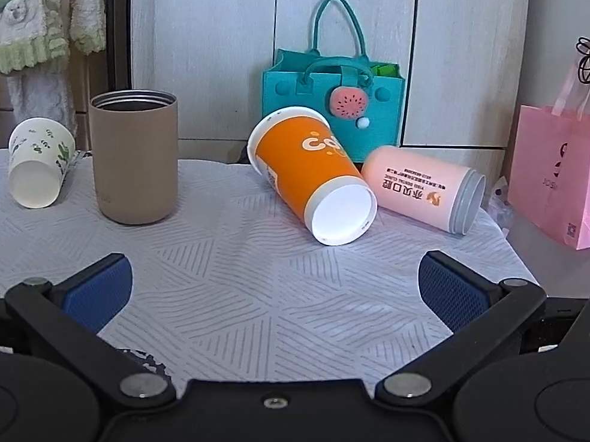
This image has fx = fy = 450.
The orange cup at (309, 174) is placed, relative to the tan metal tumbler, to the right in this shot.
the on-screen vertical direction for getting the teal felt bag at (332, 92) to the orange cup at (309, 174) is down
In terms of distance from the viewer, the teal felt bag at (332, 92) is, compared with the tan metal tumbler, farther.
